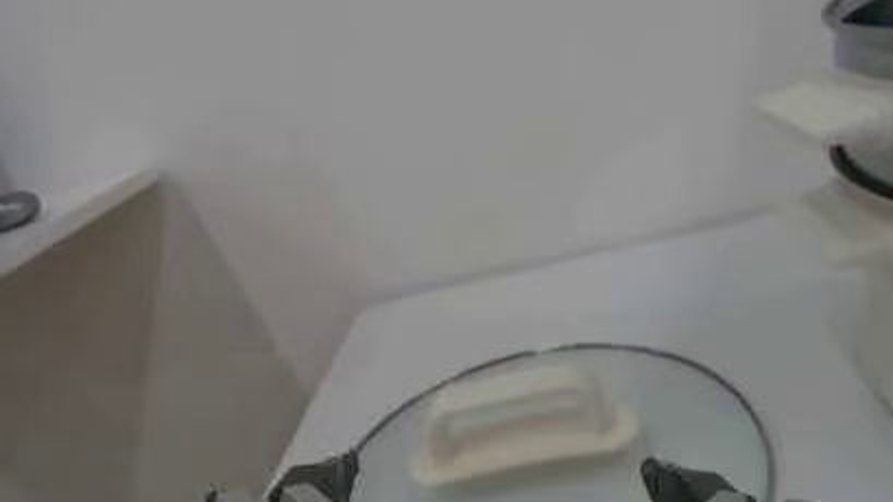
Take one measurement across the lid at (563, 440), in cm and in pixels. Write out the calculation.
Real size ≈ 27.7 cm
Edges: (368, 438), (768, 443)
Apparent size = sqrt((768 - 368)^2 + (443 - 438)^2) = 400 px
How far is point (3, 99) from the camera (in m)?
0.735
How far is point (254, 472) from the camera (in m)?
0.903
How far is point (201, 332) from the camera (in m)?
0.825
